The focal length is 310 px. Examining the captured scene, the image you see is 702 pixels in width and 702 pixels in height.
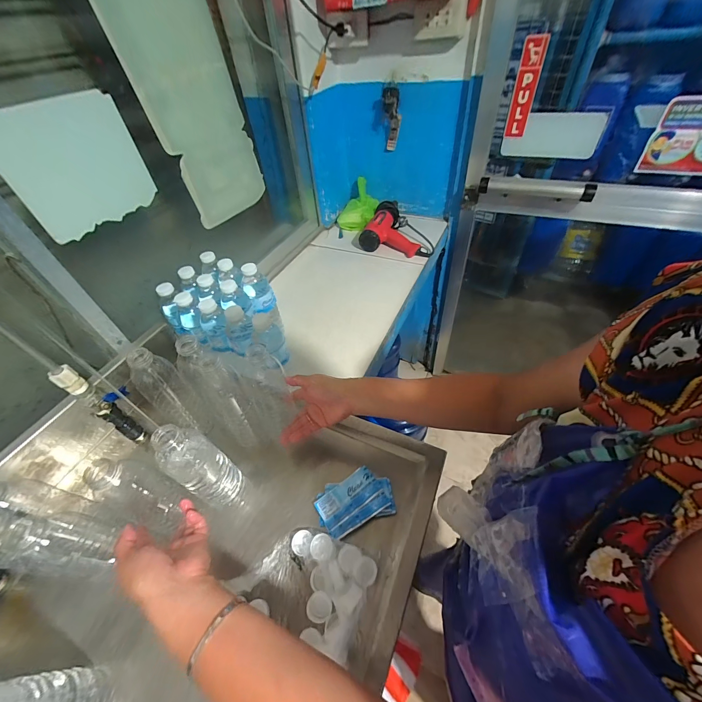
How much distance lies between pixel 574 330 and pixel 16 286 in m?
2.313

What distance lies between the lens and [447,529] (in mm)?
1232

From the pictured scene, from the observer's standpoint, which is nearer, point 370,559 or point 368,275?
point 370,559

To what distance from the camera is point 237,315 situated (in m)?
0.562

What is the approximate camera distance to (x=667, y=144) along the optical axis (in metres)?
0.740

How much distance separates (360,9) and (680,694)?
1.189 m

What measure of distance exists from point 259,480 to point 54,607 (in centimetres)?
33.5

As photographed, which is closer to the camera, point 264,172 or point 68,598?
point 68,598

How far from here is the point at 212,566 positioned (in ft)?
1.393

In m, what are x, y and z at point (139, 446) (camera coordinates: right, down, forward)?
(-0.406, 0.183, 0.592)

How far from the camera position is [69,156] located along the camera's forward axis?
1.589ft

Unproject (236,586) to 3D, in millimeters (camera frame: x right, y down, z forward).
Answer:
(-154, 317, 415)

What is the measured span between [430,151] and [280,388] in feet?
2.997

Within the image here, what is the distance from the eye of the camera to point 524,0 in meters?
1.060

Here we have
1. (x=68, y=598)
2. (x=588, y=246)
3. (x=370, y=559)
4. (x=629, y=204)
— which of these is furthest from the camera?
(x=588, y=246)

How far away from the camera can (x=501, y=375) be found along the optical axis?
0.421 metres

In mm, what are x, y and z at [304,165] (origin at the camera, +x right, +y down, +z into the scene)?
(-153, -610, 1010)

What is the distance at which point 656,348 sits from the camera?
212 mm

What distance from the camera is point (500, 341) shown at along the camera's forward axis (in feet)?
6.183

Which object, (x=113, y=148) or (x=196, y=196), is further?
(x=196, y=196)

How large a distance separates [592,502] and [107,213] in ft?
2.512

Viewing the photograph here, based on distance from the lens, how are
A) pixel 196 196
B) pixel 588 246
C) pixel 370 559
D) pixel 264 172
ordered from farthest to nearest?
pixel 588 246
pixel 264 172
pixel 196 196
pixel 370 559

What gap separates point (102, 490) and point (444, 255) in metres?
1.221
